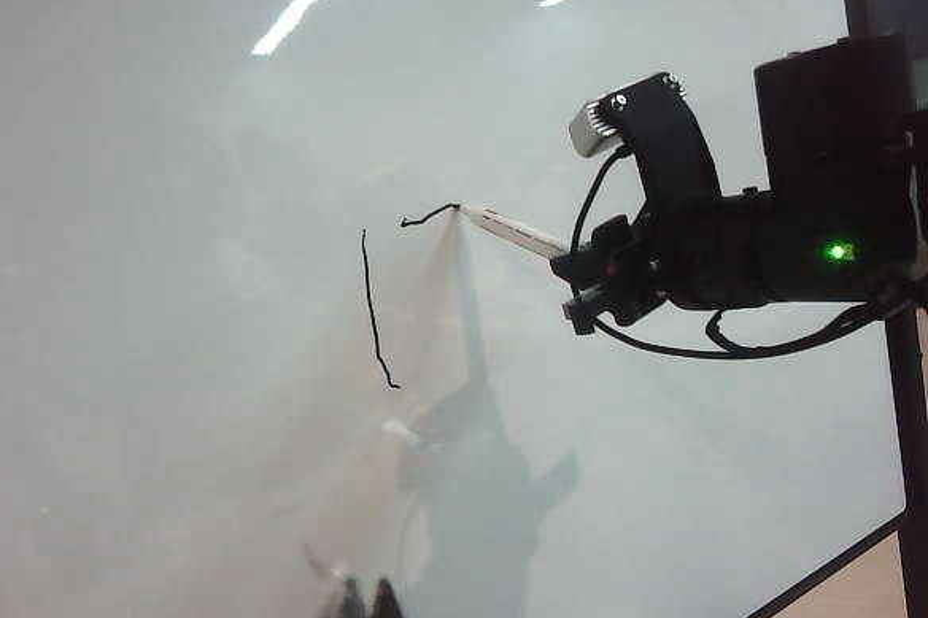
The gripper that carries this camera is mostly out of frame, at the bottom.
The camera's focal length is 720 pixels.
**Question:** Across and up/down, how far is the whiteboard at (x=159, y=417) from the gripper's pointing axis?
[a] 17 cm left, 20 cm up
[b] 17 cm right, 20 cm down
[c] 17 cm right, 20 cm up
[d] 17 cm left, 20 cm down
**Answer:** d

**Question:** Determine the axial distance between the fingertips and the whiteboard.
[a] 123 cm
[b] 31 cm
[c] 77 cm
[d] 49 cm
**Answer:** b

